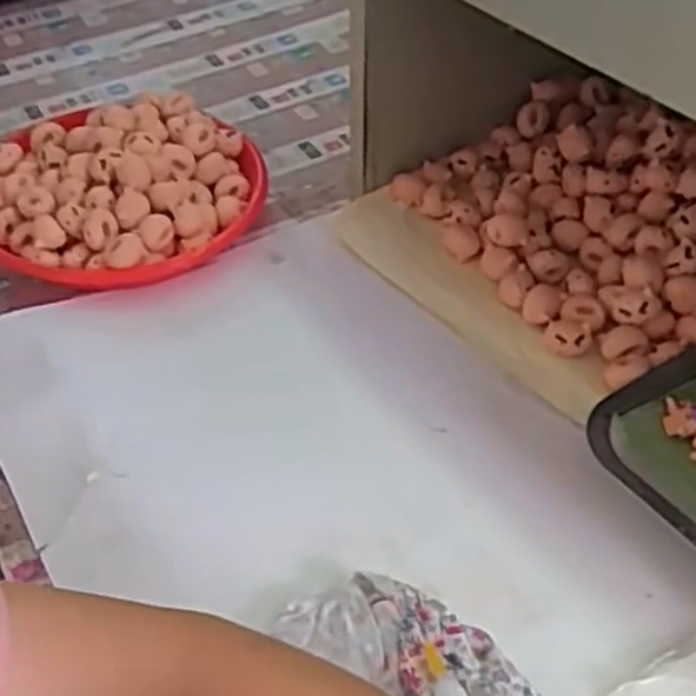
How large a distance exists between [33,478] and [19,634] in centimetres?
28.1

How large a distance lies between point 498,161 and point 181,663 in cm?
54.0

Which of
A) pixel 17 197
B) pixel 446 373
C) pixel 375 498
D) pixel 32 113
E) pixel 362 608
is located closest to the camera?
pixel 362 608

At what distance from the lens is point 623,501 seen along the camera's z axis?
1.745 ft

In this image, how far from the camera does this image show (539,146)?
2.416 ft

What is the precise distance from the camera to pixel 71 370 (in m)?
0.622

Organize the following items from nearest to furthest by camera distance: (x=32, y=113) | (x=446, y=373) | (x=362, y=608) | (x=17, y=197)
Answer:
(x=362, y=608)
(x=446, y=373)
(x=17, y=197)
(x=32, y=113)

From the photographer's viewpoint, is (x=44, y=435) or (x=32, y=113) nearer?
(x=44, y=435)

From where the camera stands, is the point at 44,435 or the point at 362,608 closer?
the point at 362,608

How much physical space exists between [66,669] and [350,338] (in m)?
0.379

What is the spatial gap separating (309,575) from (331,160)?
431 mm

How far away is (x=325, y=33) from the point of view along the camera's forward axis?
995 mm

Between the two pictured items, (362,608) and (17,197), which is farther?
(17,197)

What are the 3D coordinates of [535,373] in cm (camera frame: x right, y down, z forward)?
(12.4, 1.7, 61.1)

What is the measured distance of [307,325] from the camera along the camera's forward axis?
2.167 ft

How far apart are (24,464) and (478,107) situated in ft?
1.570

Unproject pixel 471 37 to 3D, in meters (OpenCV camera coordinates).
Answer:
(0.096, -0.242, 0.728)

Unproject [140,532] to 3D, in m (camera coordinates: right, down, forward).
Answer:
(-0.124, 0.110, 0.536)

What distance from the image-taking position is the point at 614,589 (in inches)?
19.79

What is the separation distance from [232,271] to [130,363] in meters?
0.121

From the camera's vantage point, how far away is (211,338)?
0.649 metres

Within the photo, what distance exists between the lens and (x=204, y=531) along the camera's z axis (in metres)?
0.532

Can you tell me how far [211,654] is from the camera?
1.076 feet
